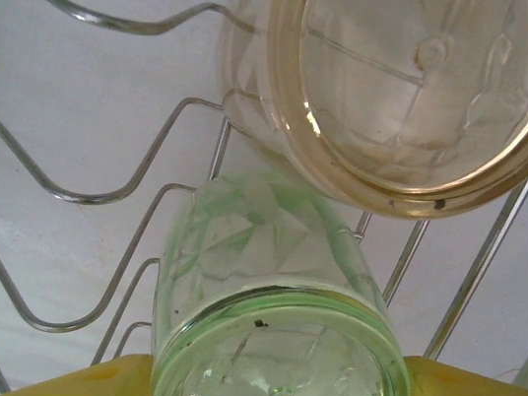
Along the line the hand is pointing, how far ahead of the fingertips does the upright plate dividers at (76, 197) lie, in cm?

about 8.5 cm

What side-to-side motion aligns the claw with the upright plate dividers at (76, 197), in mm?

left by 86 mm

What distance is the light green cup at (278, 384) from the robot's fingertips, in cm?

about 1.4 cm

